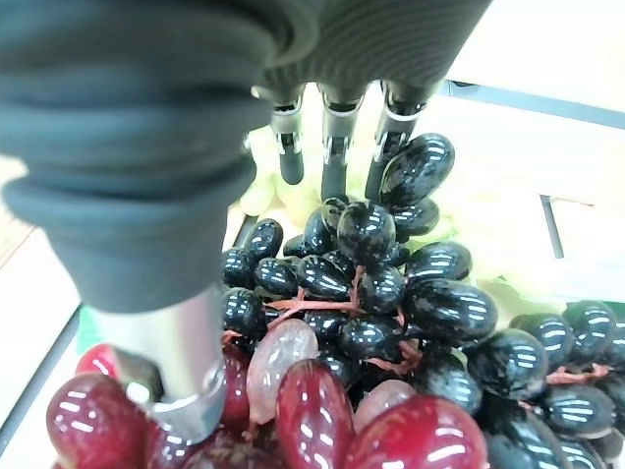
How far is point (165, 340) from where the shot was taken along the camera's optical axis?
62mm

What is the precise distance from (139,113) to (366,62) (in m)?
0.06

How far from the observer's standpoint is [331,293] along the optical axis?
0.392 ft

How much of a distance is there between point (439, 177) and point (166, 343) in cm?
10.7

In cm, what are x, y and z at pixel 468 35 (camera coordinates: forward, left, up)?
(7.9, -3.7, 4.7)

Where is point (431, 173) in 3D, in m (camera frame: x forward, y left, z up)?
(0.120, -0.044, 0.023)

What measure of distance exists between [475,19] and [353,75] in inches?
1.09

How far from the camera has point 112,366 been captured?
0.10 meters

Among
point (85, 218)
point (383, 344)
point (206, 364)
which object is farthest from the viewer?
point (383, 344)

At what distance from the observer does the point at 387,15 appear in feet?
0.21

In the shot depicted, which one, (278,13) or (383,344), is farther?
(383,344)

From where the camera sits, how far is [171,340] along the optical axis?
0.06m

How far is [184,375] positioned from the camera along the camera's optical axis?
68mm

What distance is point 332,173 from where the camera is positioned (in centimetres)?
15.5

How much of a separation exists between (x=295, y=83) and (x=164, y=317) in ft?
0.20

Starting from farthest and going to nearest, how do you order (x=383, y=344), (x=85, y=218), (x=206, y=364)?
(x=383, y=344)
(x=206, y=364)
(x=85, y=218)

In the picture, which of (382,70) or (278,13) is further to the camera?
(382,70)

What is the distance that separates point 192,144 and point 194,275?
0.083 feet

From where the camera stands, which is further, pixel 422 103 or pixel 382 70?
pixel 422 103

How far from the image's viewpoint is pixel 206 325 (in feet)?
0.22

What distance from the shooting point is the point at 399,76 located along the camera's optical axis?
0.276ft

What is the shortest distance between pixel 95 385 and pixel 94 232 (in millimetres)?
73

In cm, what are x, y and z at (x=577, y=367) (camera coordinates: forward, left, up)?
(11.6, -9.7, -4.9)
